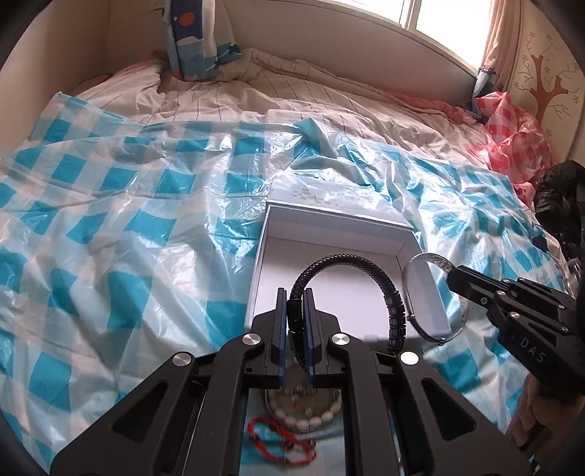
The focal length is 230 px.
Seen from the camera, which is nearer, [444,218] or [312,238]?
[312,238]

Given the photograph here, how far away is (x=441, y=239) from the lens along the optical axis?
0.942ft

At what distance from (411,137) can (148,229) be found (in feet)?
2.420

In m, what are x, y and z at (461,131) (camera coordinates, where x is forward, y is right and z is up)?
(0.746, 0.805, 0.500)

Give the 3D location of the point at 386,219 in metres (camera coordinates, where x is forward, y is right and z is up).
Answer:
(0.254, 0.115, 0.023)

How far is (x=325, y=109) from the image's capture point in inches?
21.81

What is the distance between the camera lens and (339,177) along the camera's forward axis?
0.384 m

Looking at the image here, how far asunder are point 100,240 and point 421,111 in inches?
47.52

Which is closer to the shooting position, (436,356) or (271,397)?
(271,397)

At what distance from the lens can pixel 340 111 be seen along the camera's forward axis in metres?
0.566

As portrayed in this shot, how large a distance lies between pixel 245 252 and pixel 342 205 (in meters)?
0.125

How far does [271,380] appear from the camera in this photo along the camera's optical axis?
2.58 inches

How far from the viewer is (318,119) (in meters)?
0.471

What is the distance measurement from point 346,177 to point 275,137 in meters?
0.159

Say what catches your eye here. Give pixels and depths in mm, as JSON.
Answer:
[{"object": "white box", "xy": [424, 293], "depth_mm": 204}, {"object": "slippery blue-checked plastic sheet", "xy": [146, 219], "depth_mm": 234}]

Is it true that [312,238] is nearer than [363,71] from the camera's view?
Yes

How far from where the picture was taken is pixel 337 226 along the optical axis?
0.251m

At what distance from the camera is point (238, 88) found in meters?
0.640
